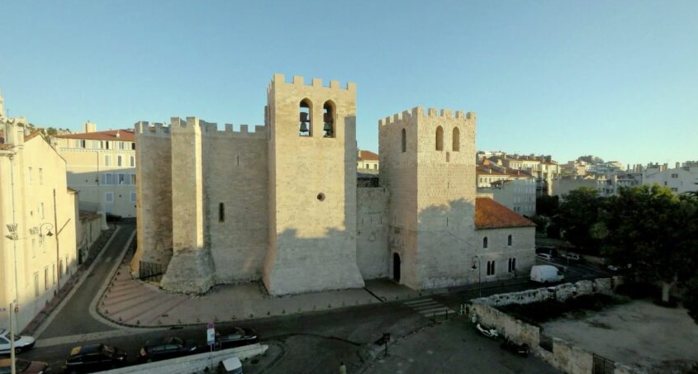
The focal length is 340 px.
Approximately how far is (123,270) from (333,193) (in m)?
18.7

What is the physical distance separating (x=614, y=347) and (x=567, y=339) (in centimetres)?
196

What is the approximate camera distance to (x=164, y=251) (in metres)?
25.7

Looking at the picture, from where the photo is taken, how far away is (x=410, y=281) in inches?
1031

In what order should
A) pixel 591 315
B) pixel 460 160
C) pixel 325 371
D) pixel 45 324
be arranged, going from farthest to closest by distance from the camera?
pixel 460 160
pixel 591 315
pixel 45 324
pixel 325 371

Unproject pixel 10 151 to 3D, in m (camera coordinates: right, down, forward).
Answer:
(-16.82, -1.77, 16.24)

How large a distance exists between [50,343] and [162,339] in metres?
5.46

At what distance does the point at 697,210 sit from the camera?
2152cm

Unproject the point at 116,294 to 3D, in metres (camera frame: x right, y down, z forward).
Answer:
(-15.79, 7.28, 22.79)

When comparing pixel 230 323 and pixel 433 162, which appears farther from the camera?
pixel 433 162

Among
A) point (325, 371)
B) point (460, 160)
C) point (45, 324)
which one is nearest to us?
point (325, 371)

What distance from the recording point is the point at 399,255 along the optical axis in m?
27.5

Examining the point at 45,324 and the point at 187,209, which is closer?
the point at 45,324

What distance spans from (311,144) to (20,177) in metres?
16.3

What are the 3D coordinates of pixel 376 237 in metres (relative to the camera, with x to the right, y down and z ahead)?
(2.20, 4.10, 28.18)

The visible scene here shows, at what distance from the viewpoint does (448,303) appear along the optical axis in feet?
76.7

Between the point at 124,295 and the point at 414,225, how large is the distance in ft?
67.7

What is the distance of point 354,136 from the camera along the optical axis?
83.1 feet

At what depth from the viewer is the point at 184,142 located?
23.4 meters

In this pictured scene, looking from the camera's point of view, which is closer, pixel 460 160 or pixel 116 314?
pixel 116 314

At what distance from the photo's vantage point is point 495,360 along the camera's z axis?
16.7 metres

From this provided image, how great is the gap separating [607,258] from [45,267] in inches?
1549

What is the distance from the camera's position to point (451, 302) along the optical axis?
23.5m
